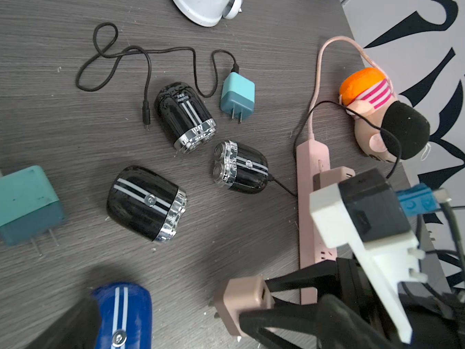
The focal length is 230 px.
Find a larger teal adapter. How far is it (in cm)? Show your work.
Position in the image: (20, 198)
Edges: (9, 174), (36, 234)
Apparent size = sqrt((36 - 9)^2 + (234 - 174)^2) = 66 px
Real size: about 4.6 cm
Distance from the camera = focal length * real size / apparent size = 230 * 4.6 / 66 = 16.0 cm
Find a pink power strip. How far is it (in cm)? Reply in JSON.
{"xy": [313, 154], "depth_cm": 33.5}
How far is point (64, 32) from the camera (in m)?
0.240
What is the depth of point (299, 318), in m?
0.164
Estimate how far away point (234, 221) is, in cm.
28.2
